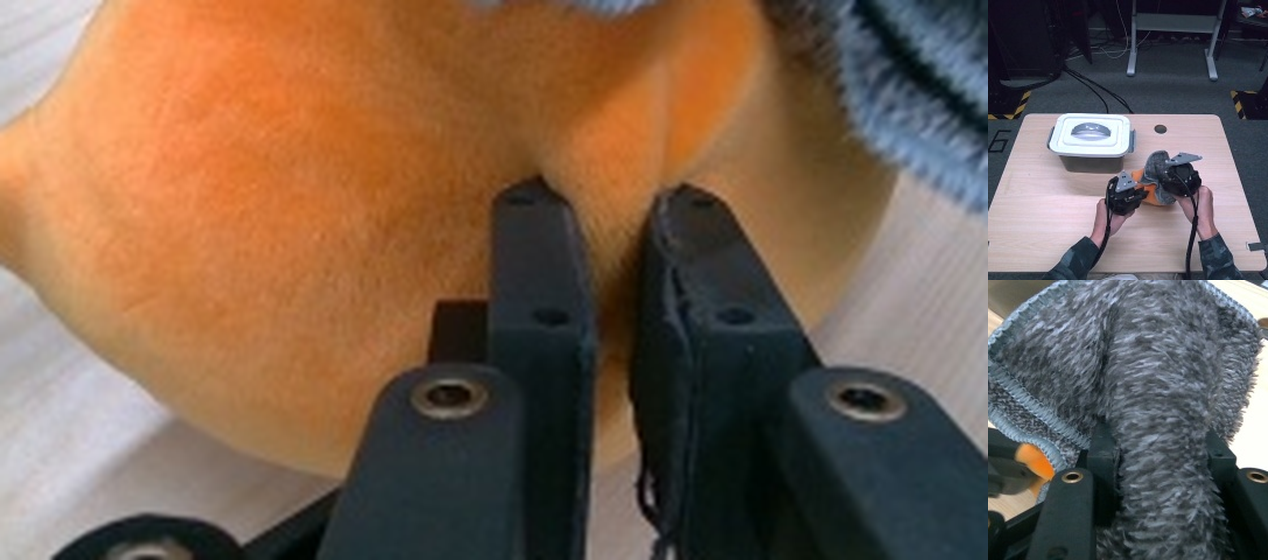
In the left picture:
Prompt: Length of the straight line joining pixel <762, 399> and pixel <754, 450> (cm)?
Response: 0.5 centimeters

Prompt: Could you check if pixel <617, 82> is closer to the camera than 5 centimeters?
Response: no

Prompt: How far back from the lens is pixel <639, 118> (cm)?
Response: 9.6 centimeters

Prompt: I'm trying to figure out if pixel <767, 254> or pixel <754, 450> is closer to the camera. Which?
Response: pixel <754, 450>

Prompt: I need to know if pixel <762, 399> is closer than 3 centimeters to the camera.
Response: no

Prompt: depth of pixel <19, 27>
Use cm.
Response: 24.2 centimeters

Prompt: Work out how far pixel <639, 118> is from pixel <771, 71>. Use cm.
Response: 1.6 centimeters

